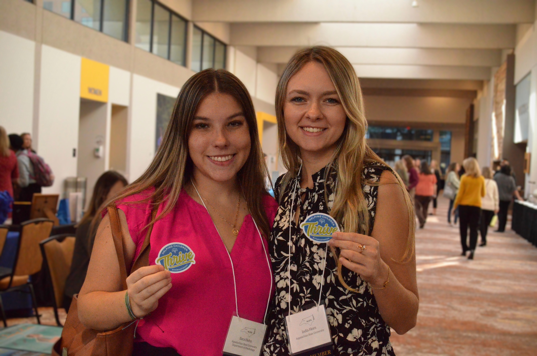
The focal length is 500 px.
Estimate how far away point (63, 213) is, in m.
6.457
